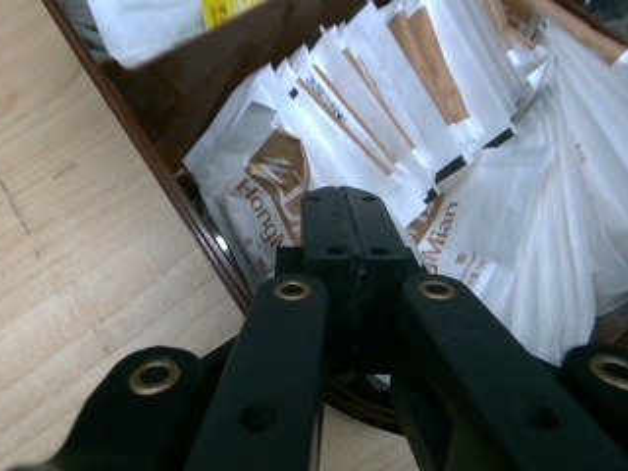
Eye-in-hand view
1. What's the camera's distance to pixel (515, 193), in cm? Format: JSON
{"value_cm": 10.5}
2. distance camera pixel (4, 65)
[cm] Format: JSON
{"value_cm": 18.9}
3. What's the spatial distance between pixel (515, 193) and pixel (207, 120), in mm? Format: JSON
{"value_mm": 100}
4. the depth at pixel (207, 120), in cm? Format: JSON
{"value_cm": 14.6}
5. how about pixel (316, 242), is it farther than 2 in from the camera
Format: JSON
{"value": true}
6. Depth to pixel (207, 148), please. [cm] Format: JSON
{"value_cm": 14.8}
